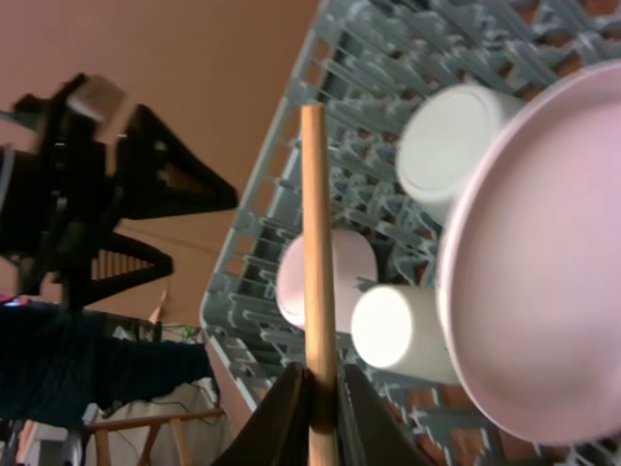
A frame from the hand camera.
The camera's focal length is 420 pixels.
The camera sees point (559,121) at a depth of 7.3 in.
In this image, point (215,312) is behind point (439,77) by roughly 6.5 in.
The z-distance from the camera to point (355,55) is 21.8 in.
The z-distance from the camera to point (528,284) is 8.3 in.
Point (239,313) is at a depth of 23.5 in.
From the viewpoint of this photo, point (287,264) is 17.4 in away.
